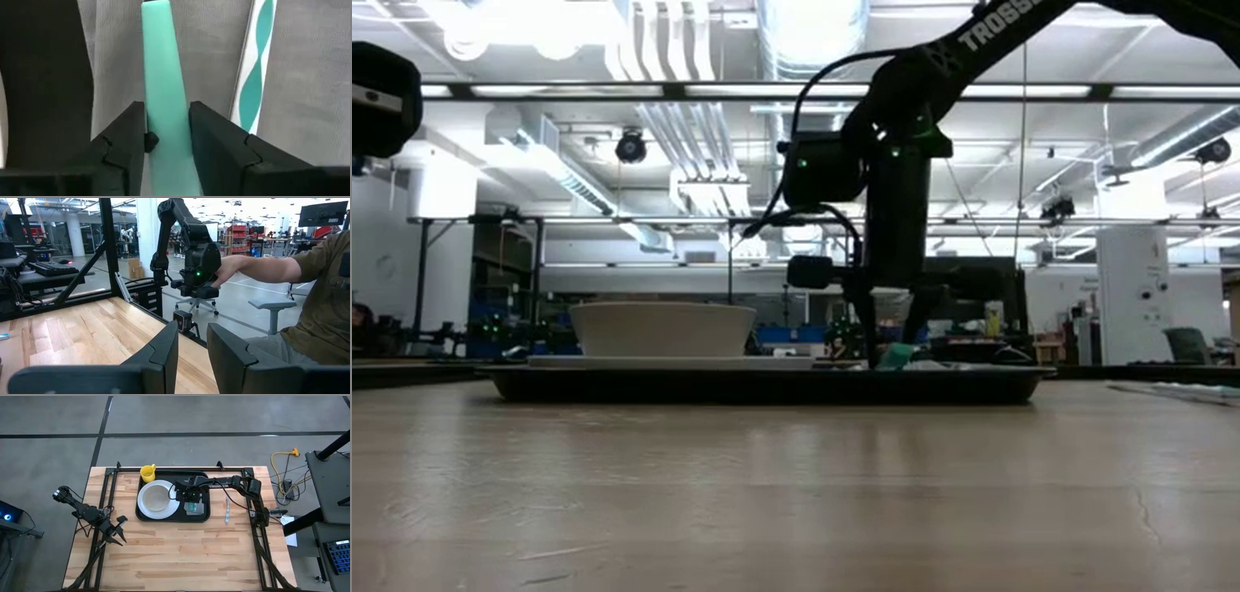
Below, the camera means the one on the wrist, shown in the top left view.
The lateral offset of the grey napkin seen at (205, 14) from the gripper fingertips is 1.3cm to the right.
The gap between the jaw tips and the teal-handled utensil seen at (163, 72) is about 2.0cm.
Measured from the camera, the grey napkin seen at (205, 14) is 10.8cm away.
